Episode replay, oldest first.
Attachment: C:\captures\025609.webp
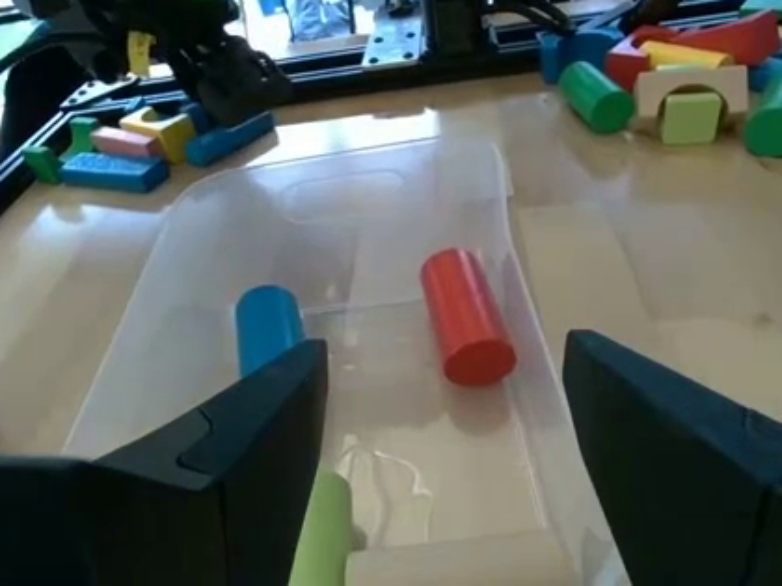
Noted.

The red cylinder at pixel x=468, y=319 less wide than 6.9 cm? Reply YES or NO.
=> YES.
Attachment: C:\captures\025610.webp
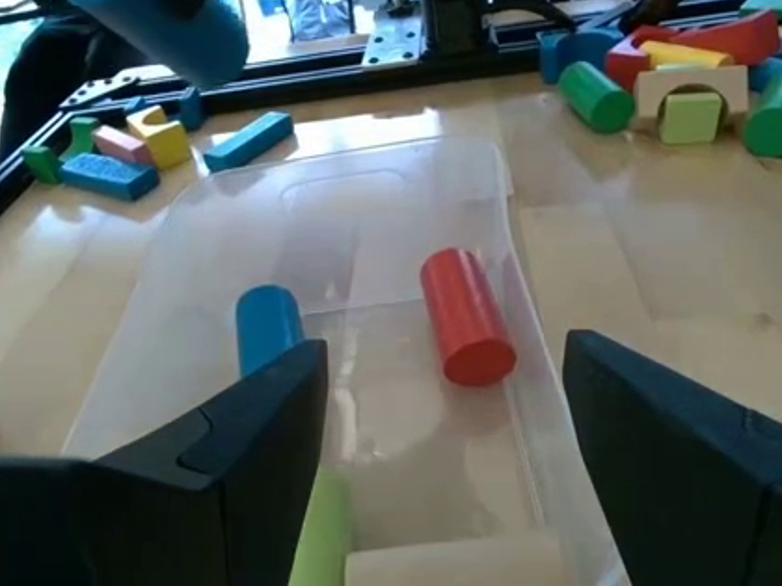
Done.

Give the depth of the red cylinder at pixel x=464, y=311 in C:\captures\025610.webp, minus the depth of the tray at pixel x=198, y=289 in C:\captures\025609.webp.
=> -9.8 cm.
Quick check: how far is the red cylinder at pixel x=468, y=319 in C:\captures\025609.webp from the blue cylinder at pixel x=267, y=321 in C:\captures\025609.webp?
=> 8.6 cm.
